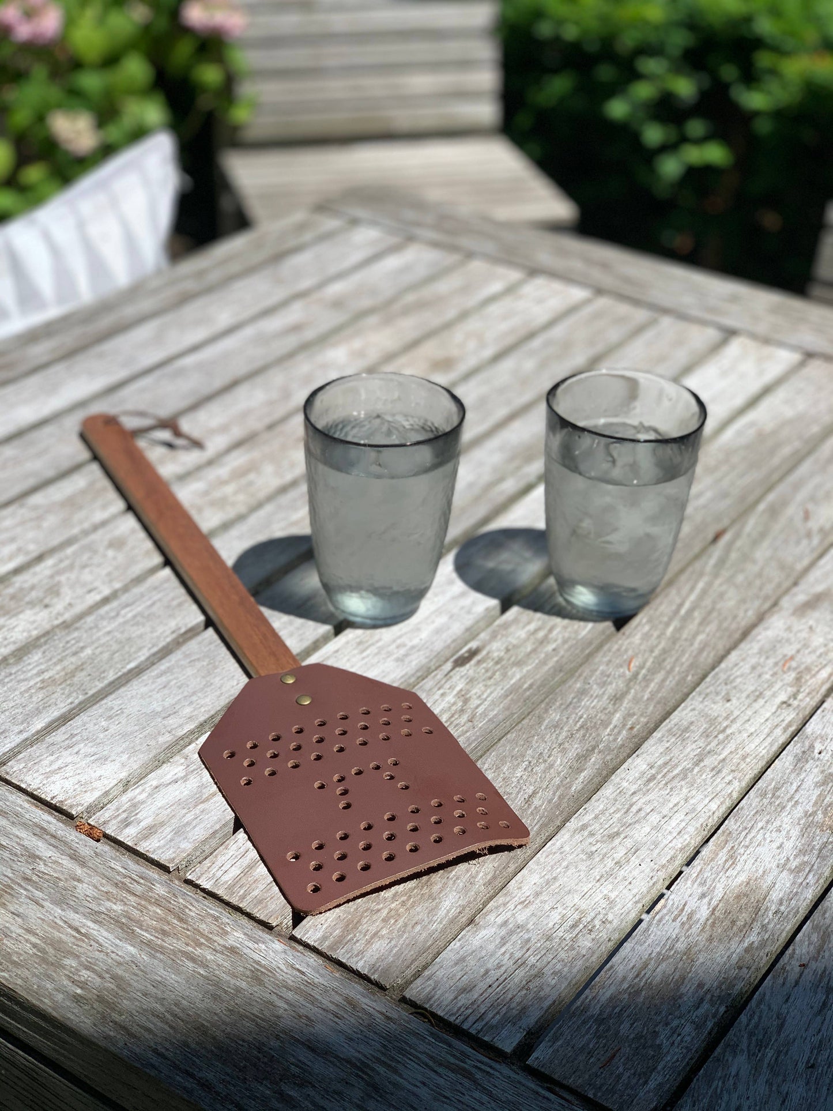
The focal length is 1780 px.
**what depth is the brown leather paddle at column 313, row 733 at
Don't use digits.**
eight hundred eighteen millimetres

**What is the distance between the camera and the wooden handle at column 188, row 549? Don't use digits.**
nine hundred fifty millimetres

**How far back from the lens is the glass of water at column 618, row 485? Don't use digits.**
eight hundred sixty-nine millimetres

**Depth of the drinking glass at column 380, row 489 from the viewer? Don't use digits.**
eight hundred fifty-three millimetres

**I'm wondering how far the glass of water at column 618, row 485 is from the brown leather paddle at column 313, row 733. Don't use digits.**
one hundred ninety-three millimetres

**Tell me the distance from the viewpoint to the spot at pixel column 106, row 685. Don't use digits.**
eight hundred seventy millimetres

**Give me the range from the camera to the spot at pixel column 614, row 735. Don't use digits.**
eight hundred forty-nine millimetres

